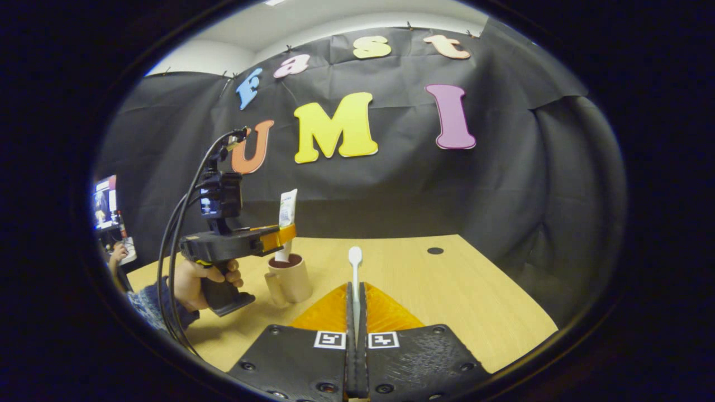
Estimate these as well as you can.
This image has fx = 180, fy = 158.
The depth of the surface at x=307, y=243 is 25.7 inches.
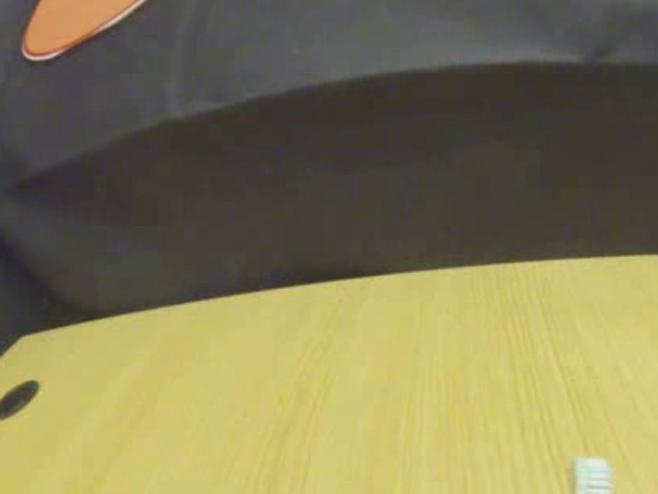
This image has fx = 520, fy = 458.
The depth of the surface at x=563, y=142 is 13.8 inches.
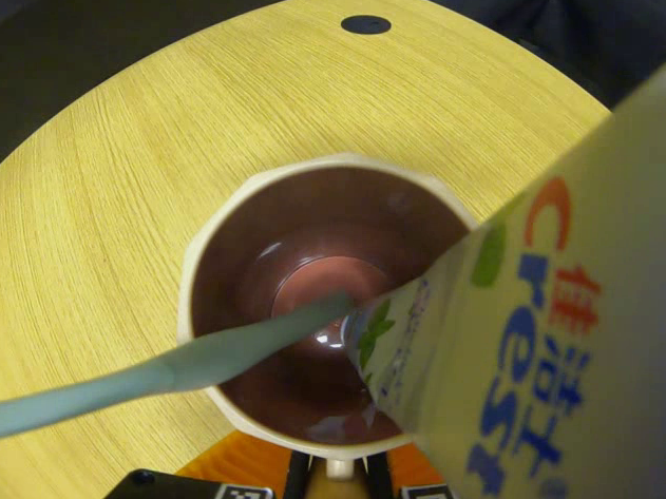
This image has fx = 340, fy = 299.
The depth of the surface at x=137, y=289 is 9.5 inches.
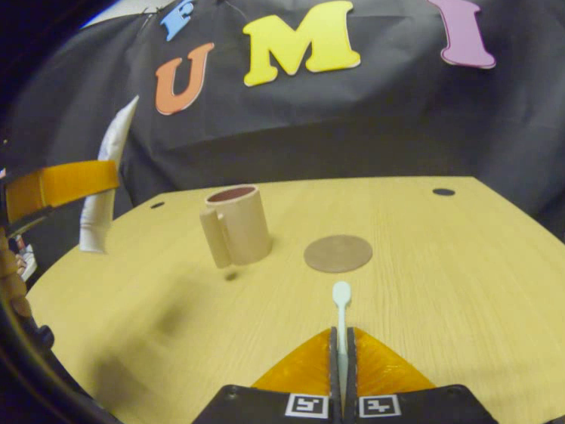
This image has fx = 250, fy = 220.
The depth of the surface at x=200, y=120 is 29.9 inches.
